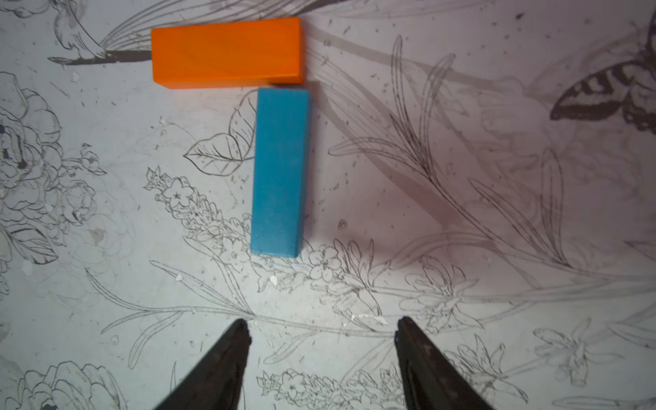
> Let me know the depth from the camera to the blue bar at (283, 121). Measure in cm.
12.9 cm.
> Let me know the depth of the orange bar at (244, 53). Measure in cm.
12.9 cm.
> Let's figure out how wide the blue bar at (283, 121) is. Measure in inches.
1.2 in.
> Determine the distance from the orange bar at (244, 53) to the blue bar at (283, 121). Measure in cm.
4.2 cm.
